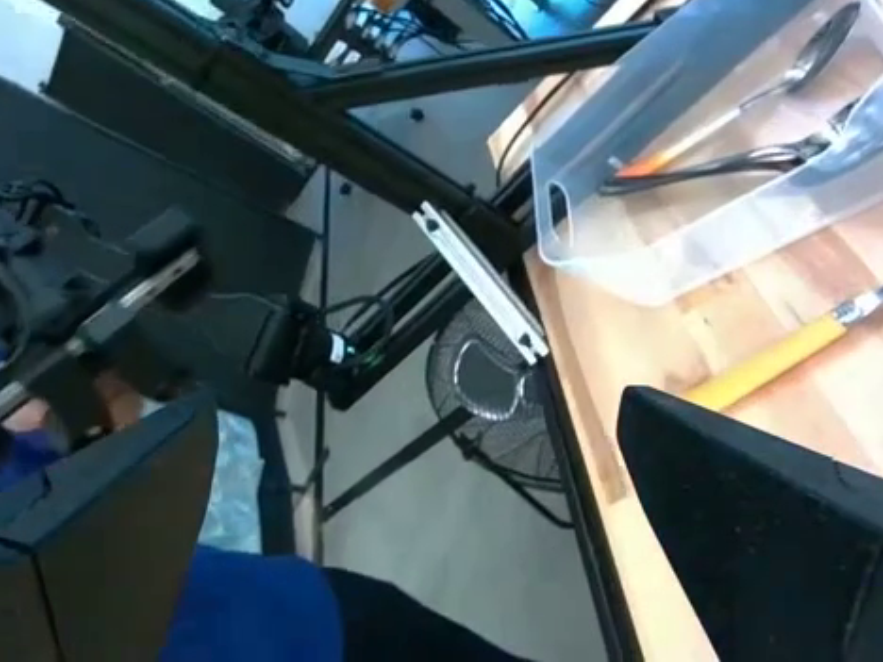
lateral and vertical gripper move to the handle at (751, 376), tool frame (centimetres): right 18.8, then down 8.6
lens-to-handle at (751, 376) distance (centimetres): 32.1
